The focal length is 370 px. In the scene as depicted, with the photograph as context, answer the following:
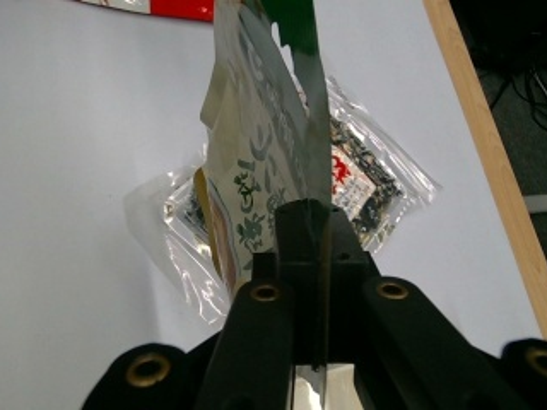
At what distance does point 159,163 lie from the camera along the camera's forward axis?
31.4cm

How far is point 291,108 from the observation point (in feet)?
0.303

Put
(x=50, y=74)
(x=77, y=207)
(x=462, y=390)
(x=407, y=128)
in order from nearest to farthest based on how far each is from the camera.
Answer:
(x=462, y=390), (x=77, y=207), (x=50, y=74), (x=407, y=128)

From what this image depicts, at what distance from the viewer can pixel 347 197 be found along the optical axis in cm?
34.6

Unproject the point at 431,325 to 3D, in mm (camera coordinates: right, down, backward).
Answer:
(26, 20, -61)

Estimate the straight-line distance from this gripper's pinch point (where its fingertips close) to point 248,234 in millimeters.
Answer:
54

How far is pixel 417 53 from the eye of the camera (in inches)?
18.01

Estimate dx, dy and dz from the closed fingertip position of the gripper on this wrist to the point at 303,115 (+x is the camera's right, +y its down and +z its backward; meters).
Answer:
(-0.002, -0.028, 0.024)

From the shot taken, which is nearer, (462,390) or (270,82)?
(462,390)

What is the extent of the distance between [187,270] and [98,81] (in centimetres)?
18.0

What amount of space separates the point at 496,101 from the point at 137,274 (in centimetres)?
168.2

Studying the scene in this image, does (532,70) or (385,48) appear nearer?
(385,48)

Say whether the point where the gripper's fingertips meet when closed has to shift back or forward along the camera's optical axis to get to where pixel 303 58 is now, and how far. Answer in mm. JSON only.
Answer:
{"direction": "back", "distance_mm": 29}

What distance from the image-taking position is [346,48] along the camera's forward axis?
42.0 centimetres

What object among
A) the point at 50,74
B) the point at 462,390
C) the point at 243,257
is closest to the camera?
the point at 462,390

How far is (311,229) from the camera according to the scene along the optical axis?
90 millimetres

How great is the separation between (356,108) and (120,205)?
25.5 cm

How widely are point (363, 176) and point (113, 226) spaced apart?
0.226 m

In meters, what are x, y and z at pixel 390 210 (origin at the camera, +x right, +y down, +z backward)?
(0.114, 0.006, -0.360)

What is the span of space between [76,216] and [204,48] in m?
0.197

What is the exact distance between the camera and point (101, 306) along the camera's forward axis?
270 millimetres

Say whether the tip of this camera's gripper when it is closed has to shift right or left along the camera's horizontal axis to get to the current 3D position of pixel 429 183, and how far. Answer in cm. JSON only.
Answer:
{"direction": "right", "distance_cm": 15.4}

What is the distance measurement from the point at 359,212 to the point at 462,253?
0.439 ft

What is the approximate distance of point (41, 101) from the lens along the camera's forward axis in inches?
11.76

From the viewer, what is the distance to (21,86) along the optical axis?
0.976 feet

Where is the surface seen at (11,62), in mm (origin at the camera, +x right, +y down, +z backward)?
(-213, -116, -300)

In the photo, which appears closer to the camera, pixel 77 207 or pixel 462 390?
pixel 462 390
